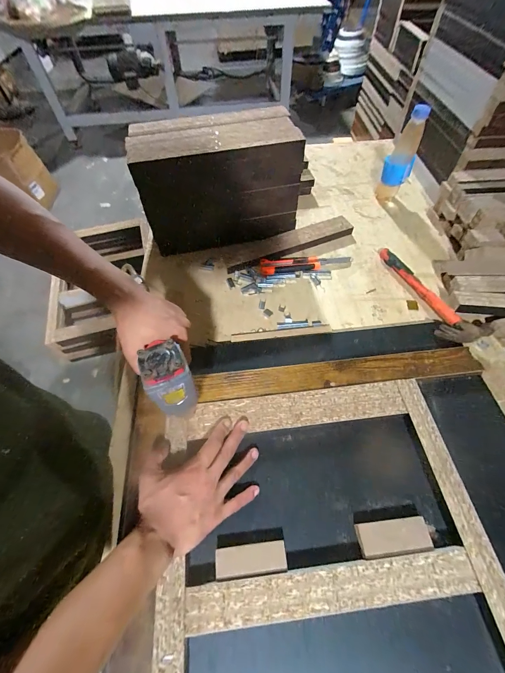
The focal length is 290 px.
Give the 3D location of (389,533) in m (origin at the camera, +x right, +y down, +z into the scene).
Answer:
(0.160, 0.231, 0.337)

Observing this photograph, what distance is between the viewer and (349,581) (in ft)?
1.013

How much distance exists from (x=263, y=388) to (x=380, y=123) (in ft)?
8.167

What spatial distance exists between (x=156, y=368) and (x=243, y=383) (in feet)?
0.588

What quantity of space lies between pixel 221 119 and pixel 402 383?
581 millimetres

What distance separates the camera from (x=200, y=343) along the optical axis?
0.520m

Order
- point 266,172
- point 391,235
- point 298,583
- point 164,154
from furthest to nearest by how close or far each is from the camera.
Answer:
point 391,235 > point 266,172 > point 164,154 > point 298,583

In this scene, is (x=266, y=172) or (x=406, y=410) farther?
(x=266, y=172)

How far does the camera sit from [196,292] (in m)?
0.583

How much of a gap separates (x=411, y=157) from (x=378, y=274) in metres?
0.351

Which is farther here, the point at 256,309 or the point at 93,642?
the point at 256,309

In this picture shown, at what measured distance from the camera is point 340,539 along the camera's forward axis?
35.3 centimetres

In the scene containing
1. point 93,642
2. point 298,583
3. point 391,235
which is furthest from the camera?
point 391,235

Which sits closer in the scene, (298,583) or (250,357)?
(298,583)

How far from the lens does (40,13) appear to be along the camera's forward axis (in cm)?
178.7

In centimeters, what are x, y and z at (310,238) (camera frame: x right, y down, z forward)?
(13.2, -22.4, 65.7)

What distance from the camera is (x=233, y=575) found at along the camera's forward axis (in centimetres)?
31.7

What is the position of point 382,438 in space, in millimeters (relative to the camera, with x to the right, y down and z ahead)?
(182, 143, 401)

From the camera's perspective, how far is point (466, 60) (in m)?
0.700

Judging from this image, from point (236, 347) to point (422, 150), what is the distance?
73.5 centimetres

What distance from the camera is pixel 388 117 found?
2.048 meters

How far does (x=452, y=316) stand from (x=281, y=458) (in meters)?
0.394

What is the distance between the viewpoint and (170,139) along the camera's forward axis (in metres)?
0.514
